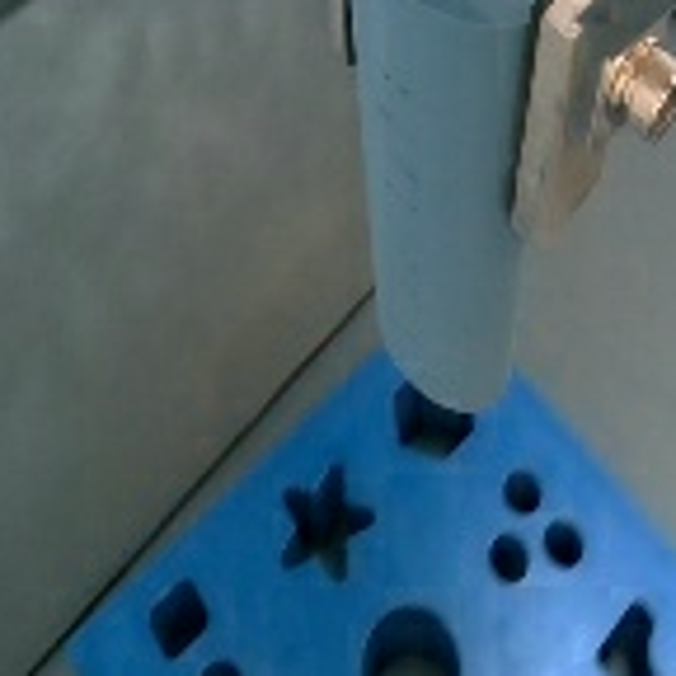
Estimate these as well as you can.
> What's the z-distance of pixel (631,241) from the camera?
Seen from the camera, pixel (631,241) lies at a depth of 48.1 centimetres.
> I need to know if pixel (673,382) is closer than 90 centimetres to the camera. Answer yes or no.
Yes
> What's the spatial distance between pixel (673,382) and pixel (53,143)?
Measured in 3D, the distance from pixel (673,382) to pixel (53,143) is 36.3 centimetres.
